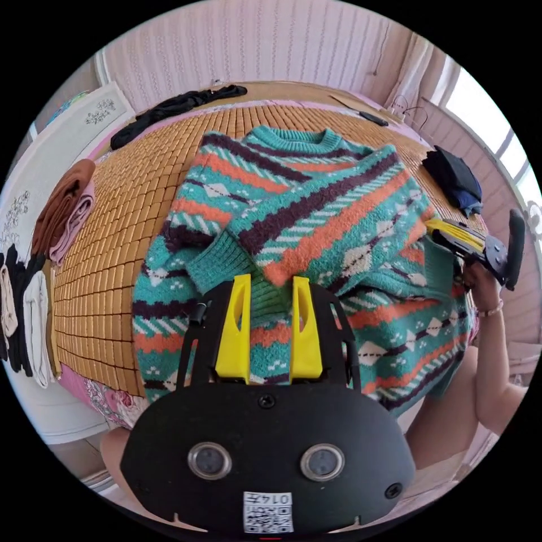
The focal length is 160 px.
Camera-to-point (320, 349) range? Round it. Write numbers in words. Three inches
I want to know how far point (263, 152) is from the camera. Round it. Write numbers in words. Nine inches
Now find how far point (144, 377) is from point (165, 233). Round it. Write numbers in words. Six inches
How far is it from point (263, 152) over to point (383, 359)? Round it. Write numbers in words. Thirteen inches
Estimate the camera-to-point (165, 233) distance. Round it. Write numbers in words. Six inches
